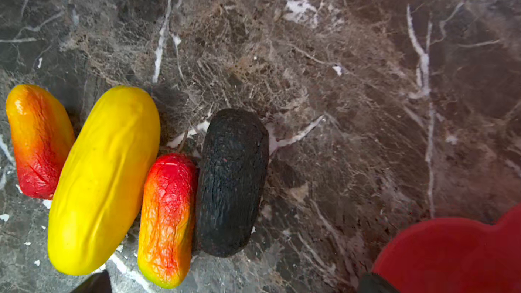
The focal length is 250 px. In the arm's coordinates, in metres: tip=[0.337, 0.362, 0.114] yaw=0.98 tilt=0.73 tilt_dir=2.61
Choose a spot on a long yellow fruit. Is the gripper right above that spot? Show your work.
Long yellow fruit: pixel (96, 205)
Spot straight below the gripper: (235, 255)
Offset right in the picture ~ -0.079 m
Offset up in the picture ~ 0.028 m
Picture right, in the arm's axes = (cos(yaw), sin(yaw)) = (cos(0.98), sin(0.98)) = (0.557, 0.830)
Picture up, in the arm's axes = (-sin(yaw), cos(yaw)) = (-0.830, 0.557)
Move = offset right * picture right + offset up * picture up = -0.079 * (0.557, 0.830) + 0.028 * (-0.830, 0.557) = (-0.067, -0.050) m
Goal = tip + move = (0.337, 0.362) + (-0.067, -0.050) = (0.270, 0.312) m
Length of the move = sqrt((-0.067)**2 + (-0.050)**2) = 0.084 m
Lined up (within 0.02 m)? 0.084 >= 0.02, so no
